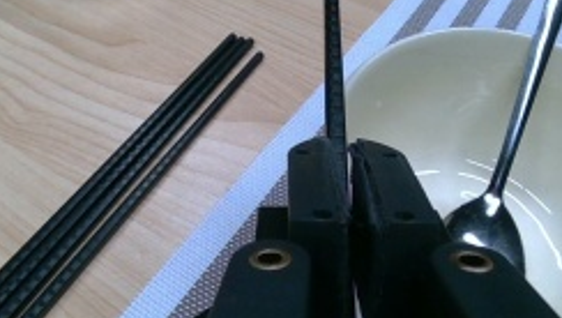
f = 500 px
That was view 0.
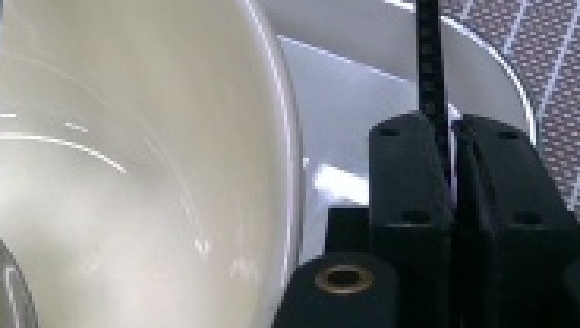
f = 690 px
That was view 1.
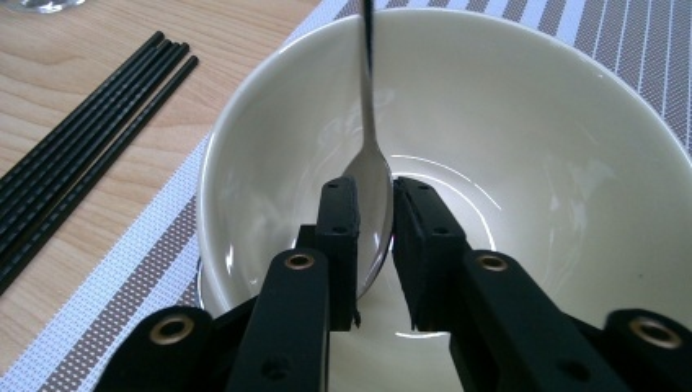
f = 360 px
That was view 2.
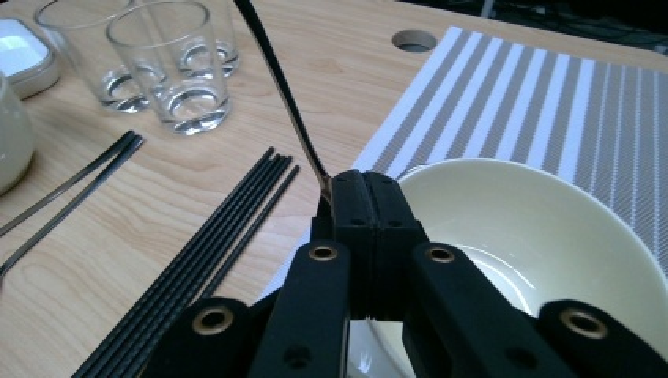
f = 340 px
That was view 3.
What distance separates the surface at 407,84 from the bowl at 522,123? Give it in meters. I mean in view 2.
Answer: 0.043 m
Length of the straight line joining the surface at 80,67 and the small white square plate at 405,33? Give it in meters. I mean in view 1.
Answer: 0.067 m
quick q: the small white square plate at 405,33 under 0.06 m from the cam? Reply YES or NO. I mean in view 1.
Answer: NO
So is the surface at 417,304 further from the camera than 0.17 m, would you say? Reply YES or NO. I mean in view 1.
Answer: NO
